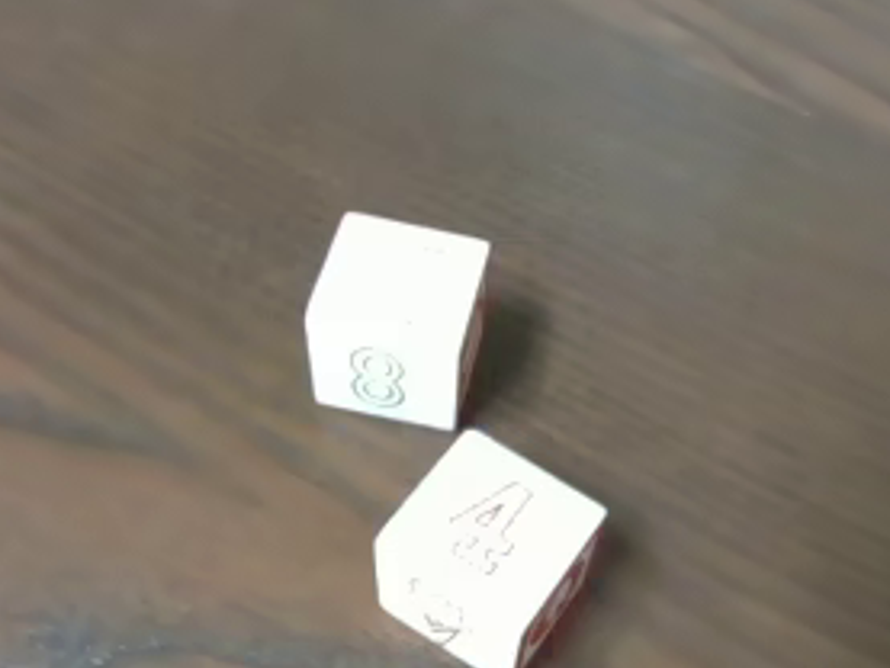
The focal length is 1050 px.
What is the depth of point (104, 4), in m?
0.274
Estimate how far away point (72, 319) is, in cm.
22.3
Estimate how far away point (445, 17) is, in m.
0.290
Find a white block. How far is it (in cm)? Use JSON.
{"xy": [486, 541], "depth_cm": 17.5}
